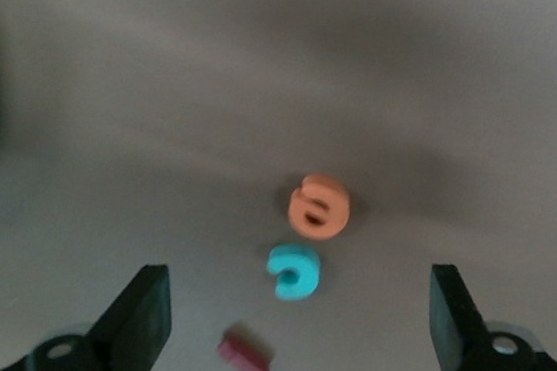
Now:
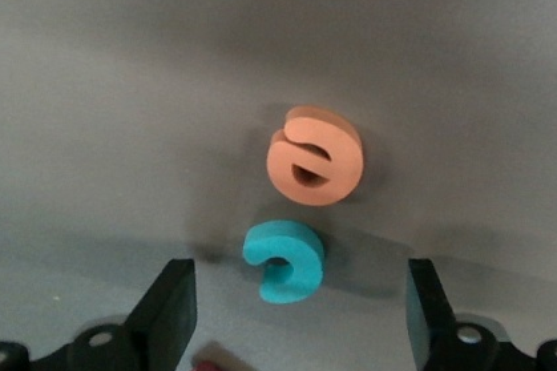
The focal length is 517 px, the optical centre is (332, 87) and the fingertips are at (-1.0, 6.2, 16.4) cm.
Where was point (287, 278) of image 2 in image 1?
[294, 283]
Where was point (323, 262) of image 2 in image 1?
[320, 271]
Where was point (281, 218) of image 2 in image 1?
[294, 242]
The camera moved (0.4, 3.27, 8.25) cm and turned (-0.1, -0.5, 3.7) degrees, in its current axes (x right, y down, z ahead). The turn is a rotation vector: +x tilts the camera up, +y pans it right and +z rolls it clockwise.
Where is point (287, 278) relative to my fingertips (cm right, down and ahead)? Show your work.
Same point in image 1: (294, 283)
Lens distortion: small
With the camera's turn undone = (294, 283) rotated by (0.1, 0.5, -3.7) degrees = (311, 284)
Disparity in x = 311 − 287 = 24 px
Pixels from centre = 311 − 332 = -21 px
Depth = (focal length × move right − pixels from centre × move ahead) ÷ disparity = (517 × 0.4 − (-21) × 8.25) ÷ 24 = (206.8 − (-173.25)) ÷ 24 = 380.05 ÷ 24 = 15.8 cm
Right of the camera = (x − centre x) × depth ÷ focal length = (287 − 332) × 15.8 ÷ 517 = -1.4 cm
Down from the camera = (y − centre y) × depth ÷ focal length = (278 − 87) × 15.8 ÷ 517 = 5.8 cm
Offset = (right, down, depth) − fingertips = (-1.4, 5.8, 15.8) − (-1.0, 6.2, 16.4) = (-0.4, -0.4, -0.6) cm
Between the fingers? yes
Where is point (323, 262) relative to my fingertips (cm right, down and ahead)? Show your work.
Same point in image 1: (320, 271)
Lens distortion: small, but the parallax is too slight for a reliable depth
Depth by eye ≈ 15.2 cm
Right of the camera = (x − centre x) × depth ÷ focal length = (323 − 332) × 15.2 ÷ 517 = -0.3 cm
Down from the camera = (y − centre y) × depth ÷ focal length = (262 − 87) × 15.2 ÷ 517 = 5.1 cm
Offset = (right, down, depth) − fingertips = (-0.3, 5.1, 15.2) − (-1.0, 6.2, 16.4) = (0.7, -1.1, -1.2) cm
Between the fingers? maybe
